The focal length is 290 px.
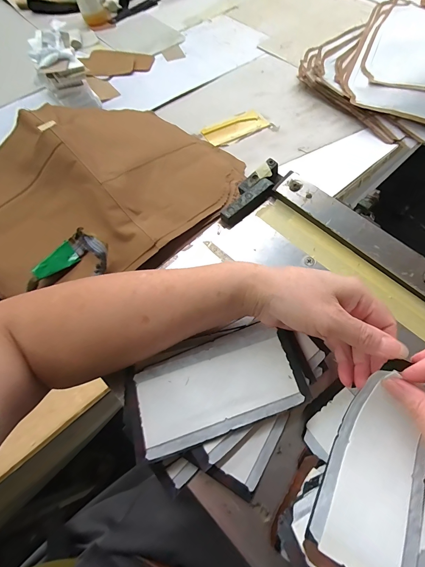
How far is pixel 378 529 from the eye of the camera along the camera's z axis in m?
0.204

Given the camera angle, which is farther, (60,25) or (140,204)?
(60,25)

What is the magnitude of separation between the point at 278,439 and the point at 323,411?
0.048 metres

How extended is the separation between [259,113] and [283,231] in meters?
0.432

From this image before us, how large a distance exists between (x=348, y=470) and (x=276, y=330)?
0.122 meters

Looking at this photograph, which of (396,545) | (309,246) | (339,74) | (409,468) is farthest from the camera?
(339,74)

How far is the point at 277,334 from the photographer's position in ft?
0.887

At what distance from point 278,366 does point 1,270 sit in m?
0.461

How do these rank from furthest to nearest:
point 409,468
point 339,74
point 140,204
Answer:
point 339,74, point 140,204, point 409,468

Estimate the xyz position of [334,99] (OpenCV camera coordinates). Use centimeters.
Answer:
(27.5, -41.1, 61.5)

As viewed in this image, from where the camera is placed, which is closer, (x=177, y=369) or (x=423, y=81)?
(x=177, y=369)

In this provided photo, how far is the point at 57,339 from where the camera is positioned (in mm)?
234

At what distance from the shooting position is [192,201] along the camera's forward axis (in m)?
0.481

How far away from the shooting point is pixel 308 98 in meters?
0.650

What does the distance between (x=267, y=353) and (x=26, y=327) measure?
0.645ft

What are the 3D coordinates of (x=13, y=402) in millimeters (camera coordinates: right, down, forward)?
(-149, 91, 242)

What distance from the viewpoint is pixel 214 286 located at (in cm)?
23.5

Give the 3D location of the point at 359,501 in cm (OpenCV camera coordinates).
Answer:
(11.2, 16.4, 21.3)

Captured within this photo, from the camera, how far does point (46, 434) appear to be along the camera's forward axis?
389mm

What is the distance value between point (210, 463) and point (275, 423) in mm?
62

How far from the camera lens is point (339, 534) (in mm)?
206

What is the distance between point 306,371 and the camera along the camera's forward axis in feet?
0.844

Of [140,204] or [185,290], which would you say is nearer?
[185,290]
